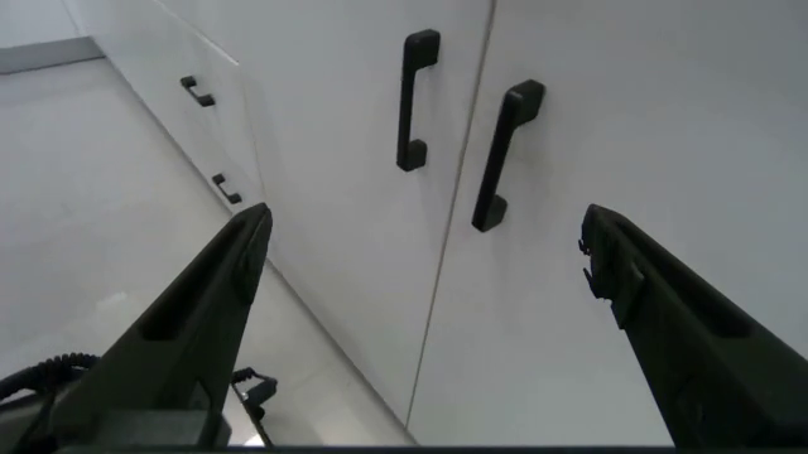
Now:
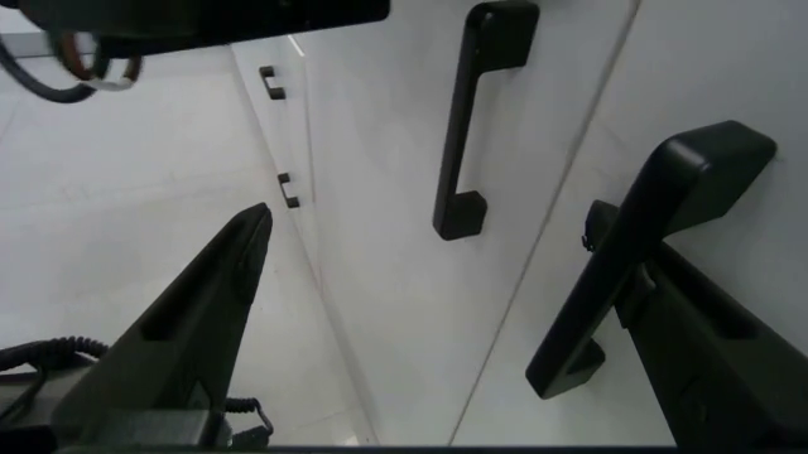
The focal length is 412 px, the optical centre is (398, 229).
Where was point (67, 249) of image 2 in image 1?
out of view
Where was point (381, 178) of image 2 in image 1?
[341, 150]
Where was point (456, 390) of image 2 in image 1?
[425, 277]
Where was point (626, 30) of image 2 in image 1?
[481, 48]
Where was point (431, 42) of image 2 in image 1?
[374, 53]
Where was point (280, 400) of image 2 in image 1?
[265, 373]
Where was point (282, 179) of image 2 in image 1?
[217, 180]
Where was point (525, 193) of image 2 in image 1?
[449, 131]
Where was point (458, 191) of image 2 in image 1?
[410, 139]
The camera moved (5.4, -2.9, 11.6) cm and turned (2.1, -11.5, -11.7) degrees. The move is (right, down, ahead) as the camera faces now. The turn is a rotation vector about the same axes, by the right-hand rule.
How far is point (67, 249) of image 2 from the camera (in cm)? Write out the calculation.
Same point in image 1: out of view, so can't triangulate
Estimated depth ≈ 95.2 cm
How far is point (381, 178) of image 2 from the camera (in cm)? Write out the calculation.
Same point in image 1: (341, 150)
Lens distortion: small
With the camera's turn undone = (341, 150) rotated by (-2.1, 11.5, 11.7) degrees = (439, 164)
Shift in x = 439 − 381 = 58 px
Pixels from centre = 439 − 398 = 41 px
Depth = (focal length × move right − pixels from centre × move ahead) ÷ shift = (412 × 5.4 − 41 × 11.6) ÷ 58 = (2224.8 − 475.6) ÷ 58 = 1749.2 ÷ 58 = 30.2 cm
